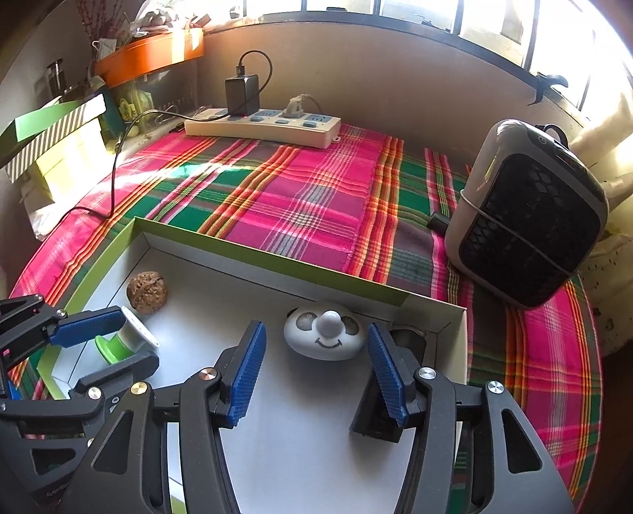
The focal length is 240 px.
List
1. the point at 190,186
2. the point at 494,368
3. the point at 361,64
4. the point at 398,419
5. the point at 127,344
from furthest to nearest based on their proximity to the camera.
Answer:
the point at 361,64
the point at 190,186
the point at 494,368
the point at 127,344
the point at 398,419

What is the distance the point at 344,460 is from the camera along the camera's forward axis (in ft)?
0.318

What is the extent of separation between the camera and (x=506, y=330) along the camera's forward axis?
0.481 ft

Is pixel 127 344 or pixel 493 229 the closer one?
pixel 127 344

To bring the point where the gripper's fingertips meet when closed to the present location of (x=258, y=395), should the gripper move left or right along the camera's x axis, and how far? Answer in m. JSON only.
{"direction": "left", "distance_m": 0.032}

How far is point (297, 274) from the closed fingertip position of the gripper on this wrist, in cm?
3.4

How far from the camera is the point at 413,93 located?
31.4 cm

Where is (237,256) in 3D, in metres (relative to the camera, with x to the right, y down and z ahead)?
(-0.047, -0.006, 0.143)

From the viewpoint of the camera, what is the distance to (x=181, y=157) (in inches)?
10.90

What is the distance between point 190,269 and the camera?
16.4 centimetres

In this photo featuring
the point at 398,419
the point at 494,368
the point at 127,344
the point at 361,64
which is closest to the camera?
the point at 398,419

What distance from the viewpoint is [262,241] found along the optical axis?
0.185 meters

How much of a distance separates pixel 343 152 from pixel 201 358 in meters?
0.280

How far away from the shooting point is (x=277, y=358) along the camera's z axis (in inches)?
5.16

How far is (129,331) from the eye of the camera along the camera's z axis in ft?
0.345

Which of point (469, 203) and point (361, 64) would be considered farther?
point (361, 64)

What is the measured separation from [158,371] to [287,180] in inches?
8.22

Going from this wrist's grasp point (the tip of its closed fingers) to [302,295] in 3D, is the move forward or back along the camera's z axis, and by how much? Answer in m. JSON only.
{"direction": "forward", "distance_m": 0.021}

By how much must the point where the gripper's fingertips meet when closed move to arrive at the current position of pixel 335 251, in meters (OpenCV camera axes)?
(0.014, -0.047, 0.055)

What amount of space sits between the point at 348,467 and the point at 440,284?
143mm

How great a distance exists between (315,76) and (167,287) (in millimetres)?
433

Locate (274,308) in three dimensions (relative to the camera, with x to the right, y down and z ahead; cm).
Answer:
(-2.5, 2.7, 15.0)

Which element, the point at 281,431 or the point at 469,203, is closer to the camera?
the point at 281,431

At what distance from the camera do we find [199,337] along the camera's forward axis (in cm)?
13.4

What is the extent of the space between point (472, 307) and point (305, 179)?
19.9 cm

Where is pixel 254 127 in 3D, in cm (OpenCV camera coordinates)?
(-8.5, -19.3, 29.6)

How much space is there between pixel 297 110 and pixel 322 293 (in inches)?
11.51
